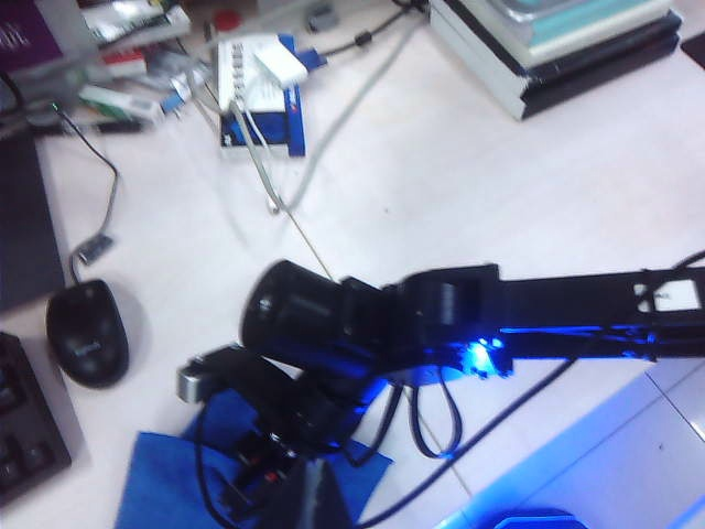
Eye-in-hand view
Determine the length of the black mouse. Report lengths in mm. A rough figure will do.
104mm
How far off is the black mouse seen at column 85, row 332 from the rag seen at column 165, row 484? Report lengths in mm. A rough figure will do.
154mm
